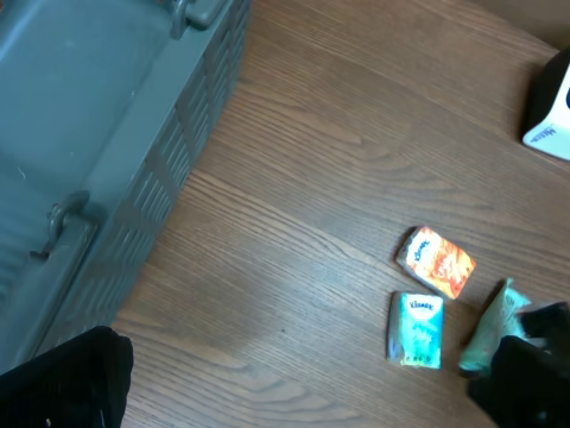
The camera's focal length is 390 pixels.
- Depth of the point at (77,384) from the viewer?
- 82 mm.
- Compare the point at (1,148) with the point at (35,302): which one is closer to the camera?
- The point at (35,302).
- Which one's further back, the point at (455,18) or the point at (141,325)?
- The point at (455,18).
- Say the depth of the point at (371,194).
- 447 mm.
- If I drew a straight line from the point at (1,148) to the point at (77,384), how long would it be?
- 401 mm.
